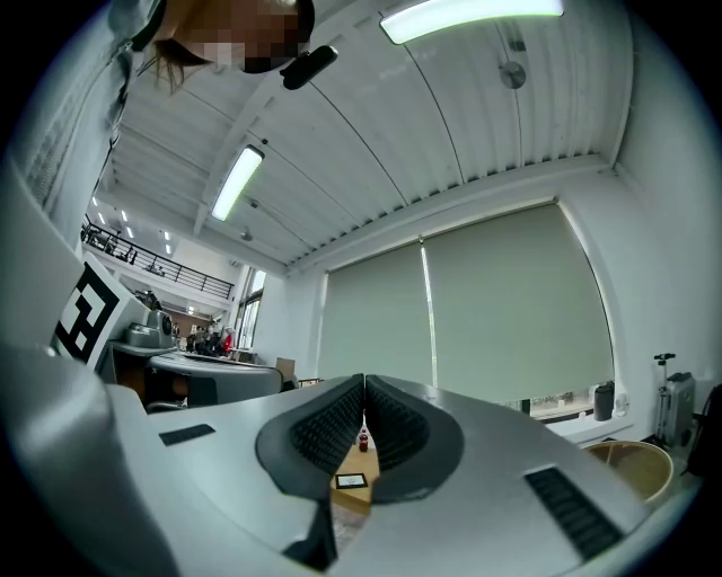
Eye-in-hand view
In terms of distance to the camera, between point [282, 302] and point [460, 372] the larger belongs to point [282, 302].
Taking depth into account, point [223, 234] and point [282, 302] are 181 centimeters apart.
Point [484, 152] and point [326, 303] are 302 centimeters apart.
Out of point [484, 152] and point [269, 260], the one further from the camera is point [269, 260].
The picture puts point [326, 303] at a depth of 290 centimeters.
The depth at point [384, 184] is 185 centimeters.
